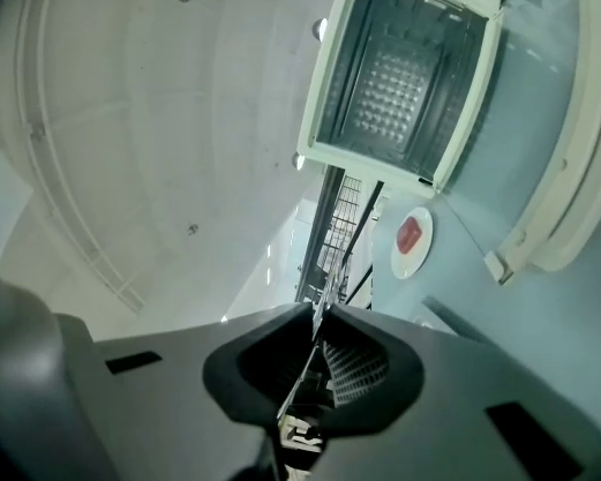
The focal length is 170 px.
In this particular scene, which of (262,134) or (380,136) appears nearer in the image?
(380,136)

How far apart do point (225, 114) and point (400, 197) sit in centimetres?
359.2

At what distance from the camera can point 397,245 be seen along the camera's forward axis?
1.102ft

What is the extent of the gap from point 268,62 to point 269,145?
1994 mm

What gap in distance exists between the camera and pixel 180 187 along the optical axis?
8.644 feet

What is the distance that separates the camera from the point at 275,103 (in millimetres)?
3514

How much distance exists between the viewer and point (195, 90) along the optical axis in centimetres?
197.1

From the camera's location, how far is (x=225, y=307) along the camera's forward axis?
3.123 m

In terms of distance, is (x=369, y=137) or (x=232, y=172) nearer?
(x=369, y=137)

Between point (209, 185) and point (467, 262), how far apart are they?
3.790 meters

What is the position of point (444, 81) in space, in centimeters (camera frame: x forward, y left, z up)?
(22.6, -33.3, 37.3)

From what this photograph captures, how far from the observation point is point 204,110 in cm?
230.7

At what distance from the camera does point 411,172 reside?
0.755 ft

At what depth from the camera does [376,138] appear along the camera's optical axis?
0.404 meters

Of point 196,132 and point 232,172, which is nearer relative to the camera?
point 196,132

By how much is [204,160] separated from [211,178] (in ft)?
1.291

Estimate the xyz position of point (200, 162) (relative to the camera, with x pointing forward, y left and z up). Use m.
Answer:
(2.767, 1.836, 1.355)
